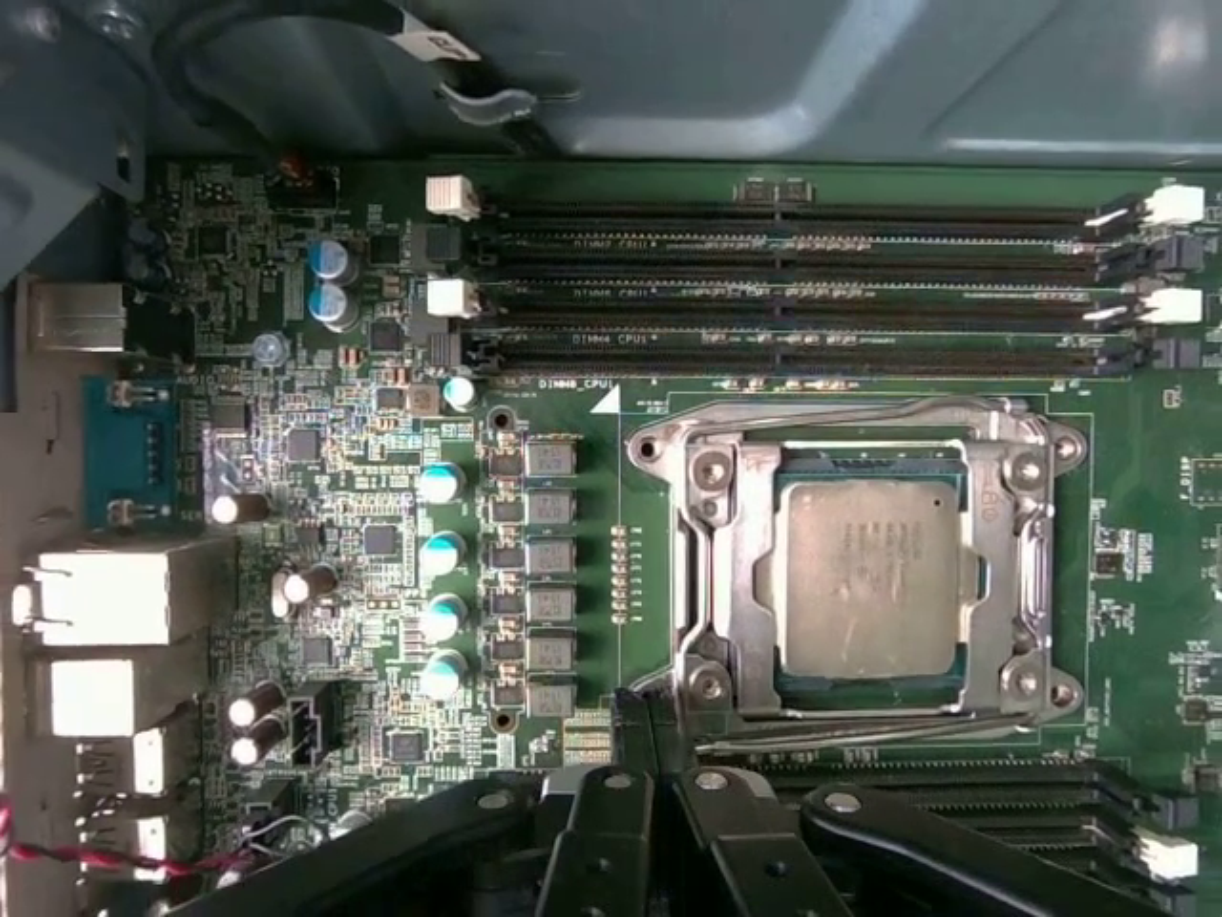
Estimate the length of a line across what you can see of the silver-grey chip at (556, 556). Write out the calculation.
Physical size ≈ 1.0 cm
Edge pixels: (526, 556), (573, 556)
Size in pixels = 573 − 526 = 47 px
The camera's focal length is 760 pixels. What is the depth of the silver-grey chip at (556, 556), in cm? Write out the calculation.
Distance from the camera = focal length × physical size ÷ size in pixels = 760 × 1.0 ÷ 47 = 16.2 cm
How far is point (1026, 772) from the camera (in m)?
0.170
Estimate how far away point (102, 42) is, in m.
0.116
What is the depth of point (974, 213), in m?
0.167
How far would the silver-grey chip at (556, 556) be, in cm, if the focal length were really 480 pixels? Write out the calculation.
Distance from the camera = focal length × physical size ÷ size in pixels = 480 × 1.0 ÷ 47 = 10.2 cm
